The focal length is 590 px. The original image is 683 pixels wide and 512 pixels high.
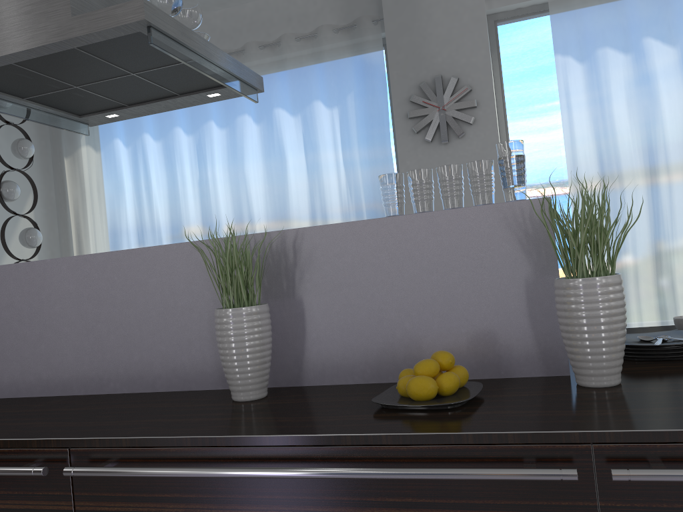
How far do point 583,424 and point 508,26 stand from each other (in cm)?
412

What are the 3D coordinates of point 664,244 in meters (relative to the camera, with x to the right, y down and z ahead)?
(2.22, -0.08, 4.06)

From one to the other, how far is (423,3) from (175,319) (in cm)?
354

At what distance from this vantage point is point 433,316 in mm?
1563

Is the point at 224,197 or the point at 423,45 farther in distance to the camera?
the point at 224,197

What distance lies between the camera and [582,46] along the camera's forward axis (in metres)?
4.15

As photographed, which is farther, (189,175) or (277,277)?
(189,175)

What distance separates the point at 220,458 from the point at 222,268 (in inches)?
20.2

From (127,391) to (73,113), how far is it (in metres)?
1.60

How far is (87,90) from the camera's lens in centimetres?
252

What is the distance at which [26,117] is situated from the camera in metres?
2.61

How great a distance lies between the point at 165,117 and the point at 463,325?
4323 millimetres

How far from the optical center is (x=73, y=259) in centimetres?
190

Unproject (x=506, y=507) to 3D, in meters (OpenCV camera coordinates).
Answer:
(0.29, 0.45, 1.06)

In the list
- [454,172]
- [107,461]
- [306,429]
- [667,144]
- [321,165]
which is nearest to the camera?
[306,429]

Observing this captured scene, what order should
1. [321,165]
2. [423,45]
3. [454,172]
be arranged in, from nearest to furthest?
[454,172] < [423,45] < [321,165]

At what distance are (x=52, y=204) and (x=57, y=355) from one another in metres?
4.16

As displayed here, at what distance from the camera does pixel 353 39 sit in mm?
4695

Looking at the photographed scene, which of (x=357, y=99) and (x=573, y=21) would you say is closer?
(x=573, y=21)

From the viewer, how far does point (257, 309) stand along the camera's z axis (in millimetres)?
1539

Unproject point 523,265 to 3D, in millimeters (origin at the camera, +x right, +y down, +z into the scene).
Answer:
(461, 24, 1494)

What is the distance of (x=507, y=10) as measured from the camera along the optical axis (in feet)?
14.7

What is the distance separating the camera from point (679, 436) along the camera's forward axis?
973 millimetres
